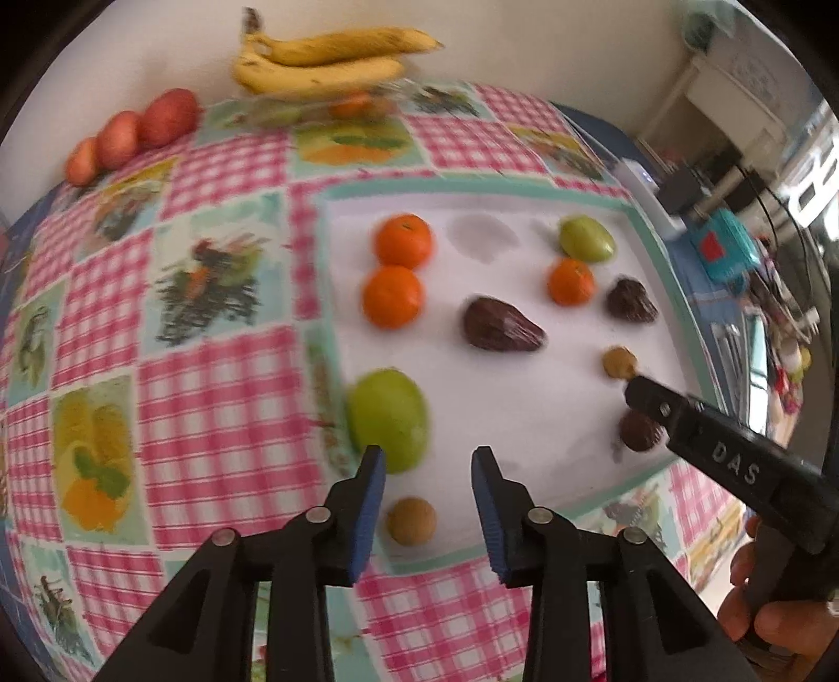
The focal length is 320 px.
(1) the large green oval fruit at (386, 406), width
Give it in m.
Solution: 0.033 metres wide.
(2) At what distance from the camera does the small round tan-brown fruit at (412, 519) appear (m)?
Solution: Roughly 0.139 metres from the viewpoint.
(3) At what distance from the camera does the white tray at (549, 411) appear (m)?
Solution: Close to 0.179 metres.
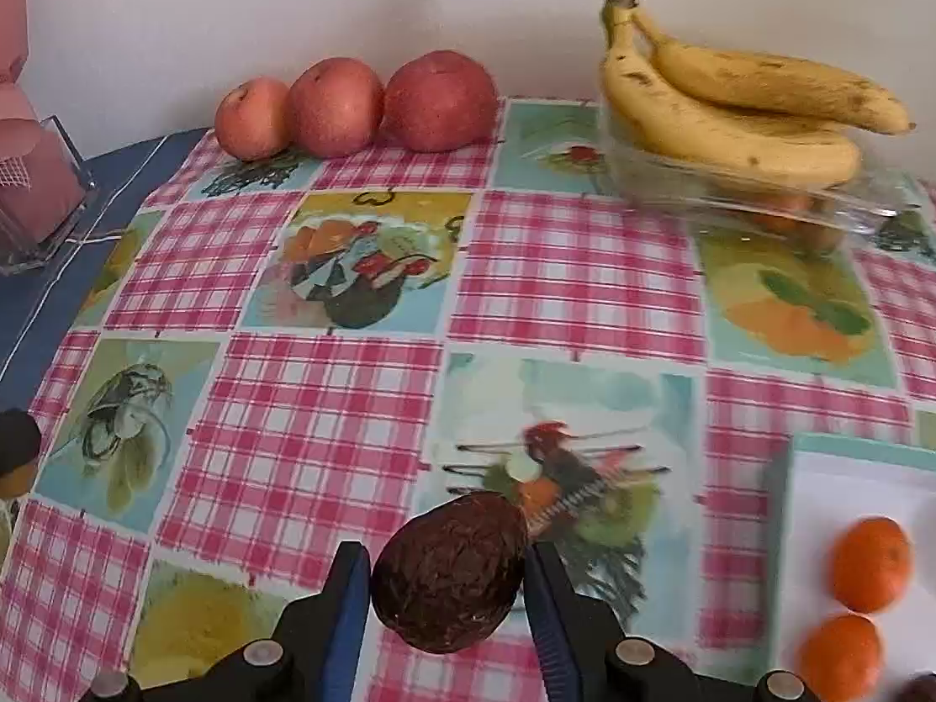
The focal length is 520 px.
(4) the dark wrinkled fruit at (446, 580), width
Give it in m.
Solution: 0.031 metres wide.
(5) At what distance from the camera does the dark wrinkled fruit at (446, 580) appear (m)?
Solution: Roughly 0.106 metres from the viewpoint.
